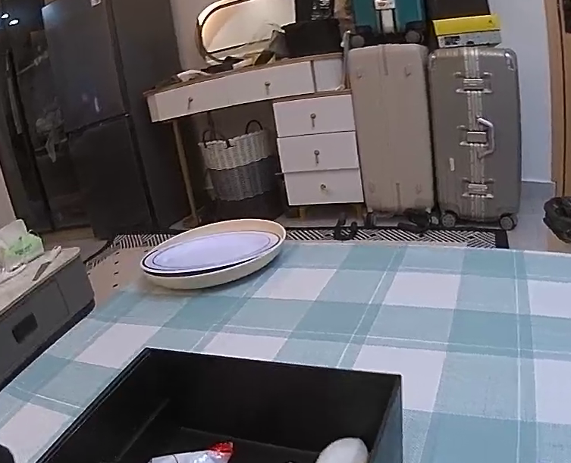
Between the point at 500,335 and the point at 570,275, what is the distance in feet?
0.53

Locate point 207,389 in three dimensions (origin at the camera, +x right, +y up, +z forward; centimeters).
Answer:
(-5.3, -10.2, 29.2)

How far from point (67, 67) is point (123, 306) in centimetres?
217.9

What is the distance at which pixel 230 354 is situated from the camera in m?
0.41

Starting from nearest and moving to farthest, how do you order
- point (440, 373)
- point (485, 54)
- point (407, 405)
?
point (407, 405)
point (440, 373)
point (485, 54)

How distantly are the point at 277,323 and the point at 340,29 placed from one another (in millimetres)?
1709

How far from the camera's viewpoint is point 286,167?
2.04 meters

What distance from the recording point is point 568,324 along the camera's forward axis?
1.200 feet

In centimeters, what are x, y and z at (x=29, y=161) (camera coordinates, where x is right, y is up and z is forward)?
(-166.9, 54.8, 272.9)

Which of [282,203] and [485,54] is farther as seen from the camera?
[282,203]

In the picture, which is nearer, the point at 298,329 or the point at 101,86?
the point at 298,329

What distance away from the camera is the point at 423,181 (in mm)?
1833

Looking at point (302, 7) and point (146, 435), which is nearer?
point (146, 435)

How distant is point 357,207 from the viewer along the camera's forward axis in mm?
2046

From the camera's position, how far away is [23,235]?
1.19 meters

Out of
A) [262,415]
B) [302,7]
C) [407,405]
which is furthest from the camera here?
[302,7]

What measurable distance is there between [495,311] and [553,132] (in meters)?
1.97

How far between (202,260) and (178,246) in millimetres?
59

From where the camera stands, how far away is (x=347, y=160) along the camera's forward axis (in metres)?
1.93

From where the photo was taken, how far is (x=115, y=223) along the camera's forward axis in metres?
2.49

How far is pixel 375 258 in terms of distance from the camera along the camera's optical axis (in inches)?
22.31

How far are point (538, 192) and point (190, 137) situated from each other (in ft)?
5.80

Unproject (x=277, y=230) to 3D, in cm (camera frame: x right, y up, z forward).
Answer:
(-1.1, 0.1, 64.2)
